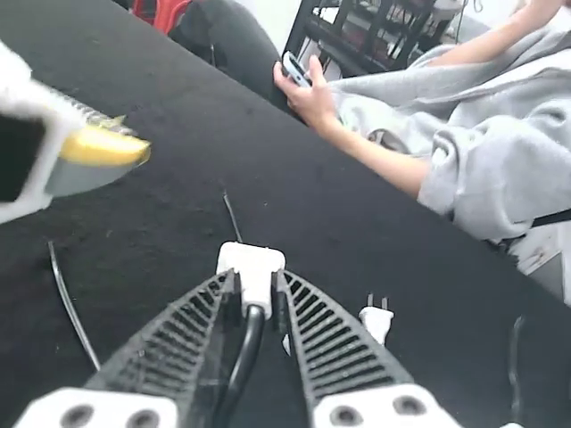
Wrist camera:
How far away does the spot at <501, 385> sit from the point where this was shot? A rough figure will do. 327 millimetres.
Is the spot at <159, 49> or the spot at <564, 396> the nearer one? The spot at <564, 396>.
Depth to the spot at <151, 50>, please. A rough figure will do. 485 millimetres.
Going by depth from the camera, is the spot at <20, 32> the nearer one relative to the spot at <373, 285>? No.
Compute the depth of the spot at <172, 79> in camera coordinates. A rough figure will do. 458 millimetres.
How far do you reckon the spot at <501, 385> is from the spot at <20, 32>? A rough figure will do. 562 millimetres.
Give an estimate of the distance between the spot at <172, 79> and the spot at <373, 285>. A rough figure will do. 312 millimetres.
